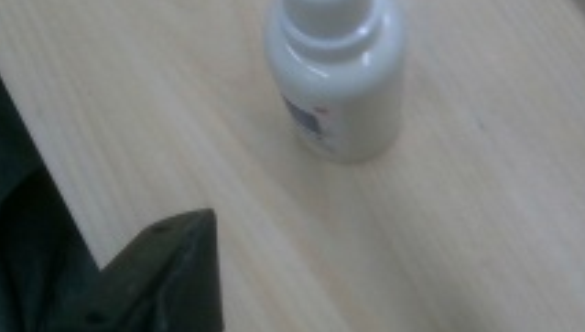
viewer distance to point 495,6 (centimeters)	17.4
point 482,319 range from camera (centimeters)	15.2
point 20,273 to point 248,34 straight line (centimeters)	16.2
distance from camera to point 525,37 (centimeters)	17.1
